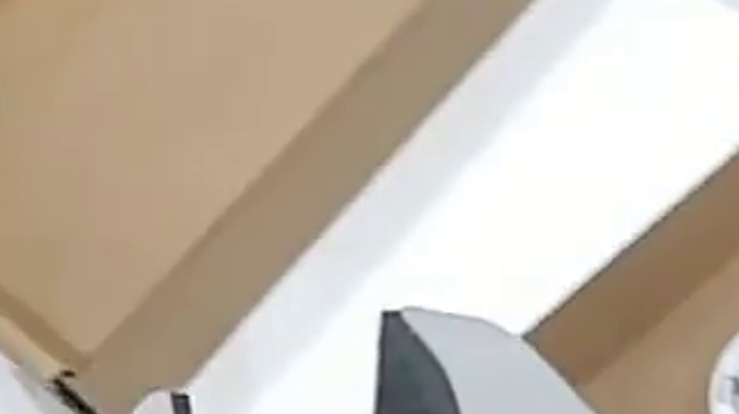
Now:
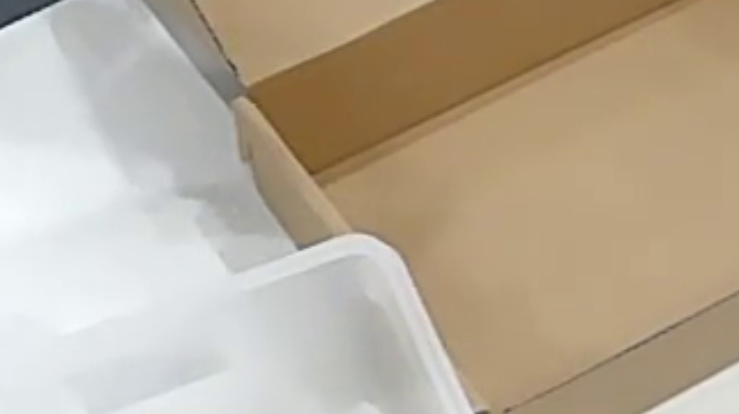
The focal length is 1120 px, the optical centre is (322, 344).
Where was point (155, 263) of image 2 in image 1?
out of view
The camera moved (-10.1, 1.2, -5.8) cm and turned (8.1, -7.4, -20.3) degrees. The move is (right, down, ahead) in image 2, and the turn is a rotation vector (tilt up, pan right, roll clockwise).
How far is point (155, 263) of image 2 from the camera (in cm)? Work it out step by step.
Same point in image 1: out of view, so can't triangulate
Estimated depth ≈ 54.3 cm
